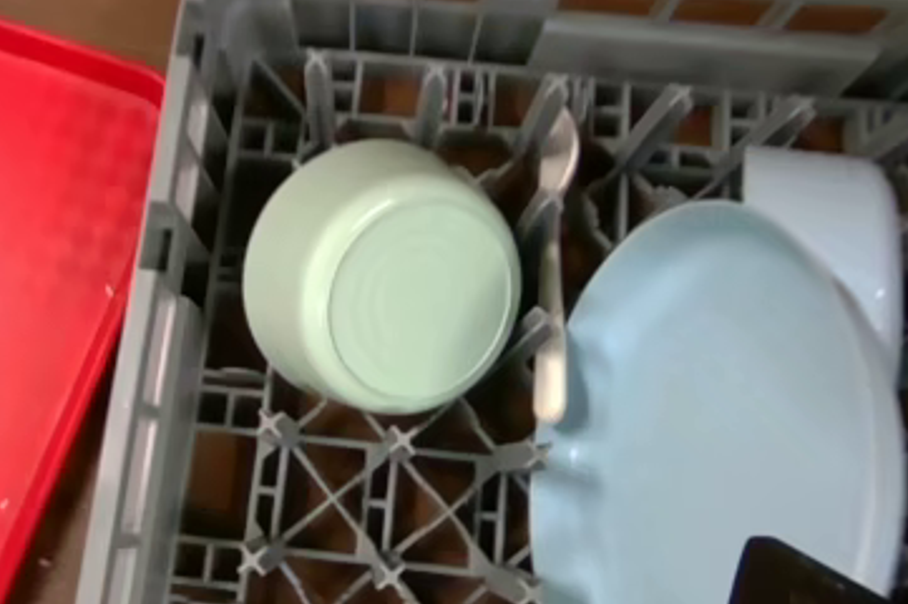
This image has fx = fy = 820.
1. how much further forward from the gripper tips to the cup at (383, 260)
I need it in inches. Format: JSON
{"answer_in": 8.5}
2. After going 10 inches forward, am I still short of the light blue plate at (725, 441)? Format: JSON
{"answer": false}
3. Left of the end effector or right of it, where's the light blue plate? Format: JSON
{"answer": "right"}
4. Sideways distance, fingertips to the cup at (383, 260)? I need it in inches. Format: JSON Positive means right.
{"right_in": 0.6}
